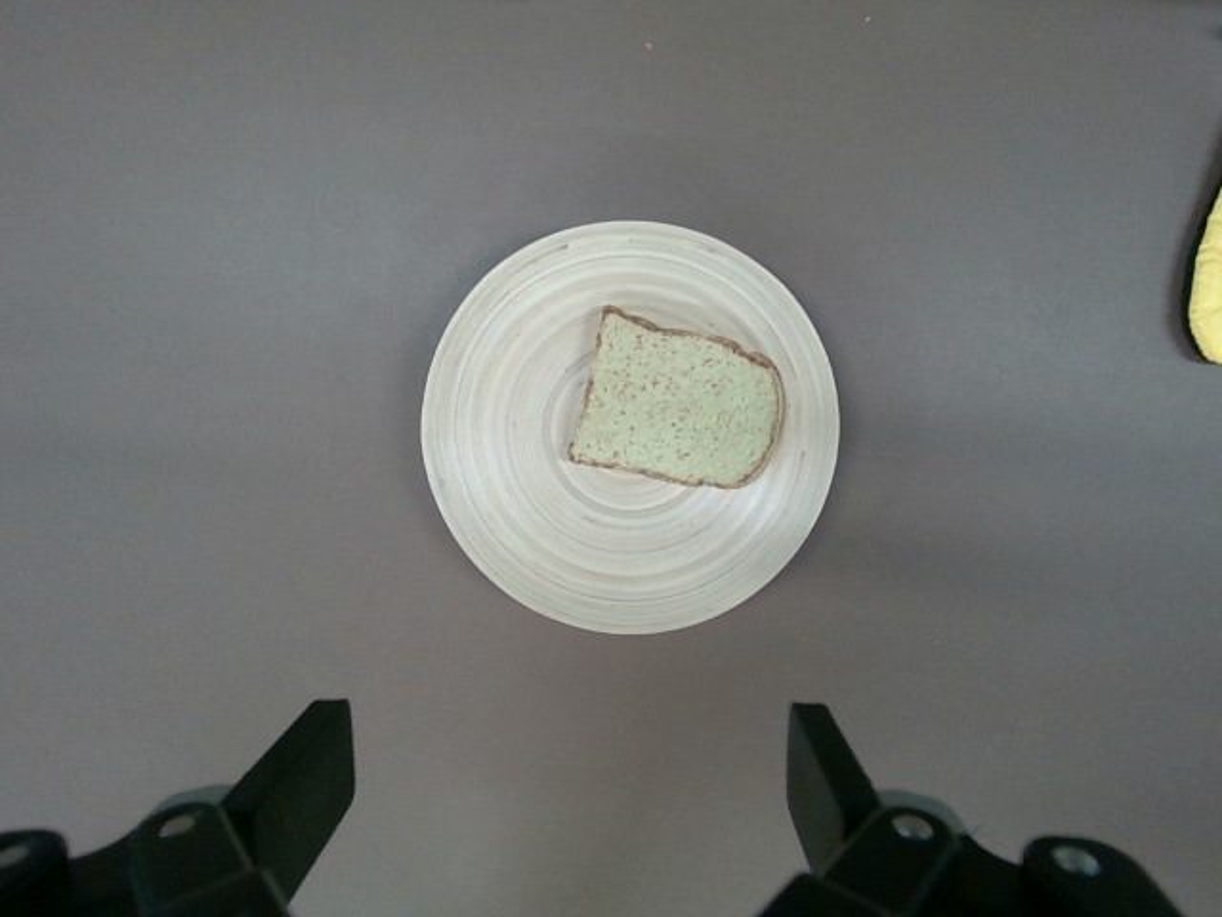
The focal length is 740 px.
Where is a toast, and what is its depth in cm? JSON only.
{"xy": [678, 400], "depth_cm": 53.9}
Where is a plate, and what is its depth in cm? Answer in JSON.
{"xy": [516, 480], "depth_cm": 56.7}
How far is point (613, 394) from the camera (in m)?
0.544
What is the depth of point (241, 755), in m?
0.630
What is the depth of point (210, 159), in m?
0.550
